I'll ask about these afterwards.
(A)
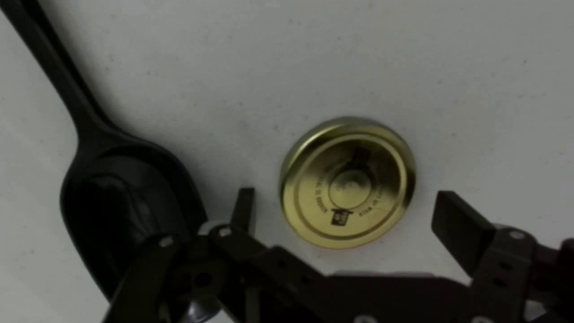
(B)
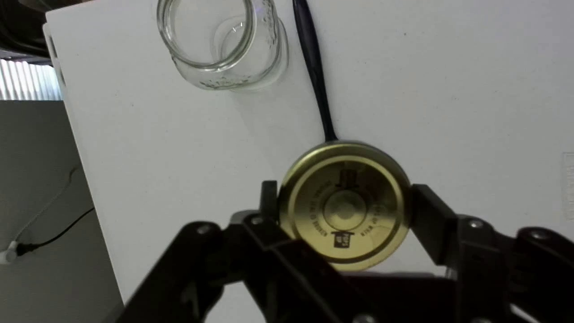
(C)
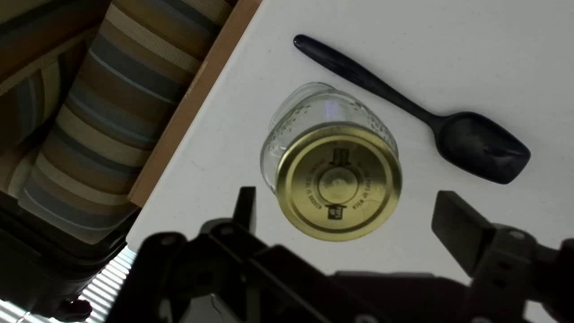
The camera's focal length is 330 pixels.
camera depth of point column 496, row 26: 310 millimeters
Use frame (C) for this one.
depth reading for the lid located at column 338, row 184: 159 millimeters
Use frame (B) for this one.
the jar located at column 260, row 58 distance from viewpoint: 234 millimeters
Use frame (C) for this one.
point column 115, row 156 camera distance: 404 millimeters
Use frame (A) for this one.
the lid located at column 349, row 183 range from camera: 159 millimeters
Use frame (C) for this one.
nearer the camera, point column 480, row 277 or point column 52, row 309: point column 480, row 277
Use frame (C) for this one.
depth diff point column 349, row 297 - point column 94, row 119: -312 millimeters
